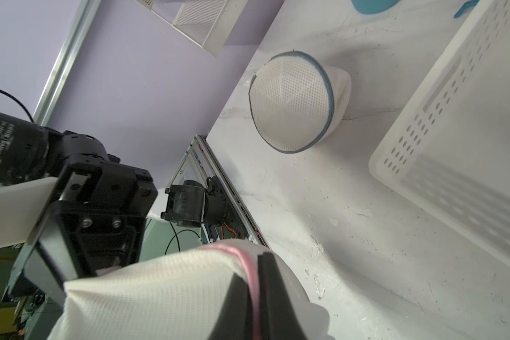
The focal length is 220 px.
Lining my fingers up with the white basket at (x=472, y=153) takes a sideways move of twenty-seven centimetres to the right.
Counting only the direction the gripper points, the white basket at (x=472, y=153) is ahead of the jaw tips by seventeen centimetres.
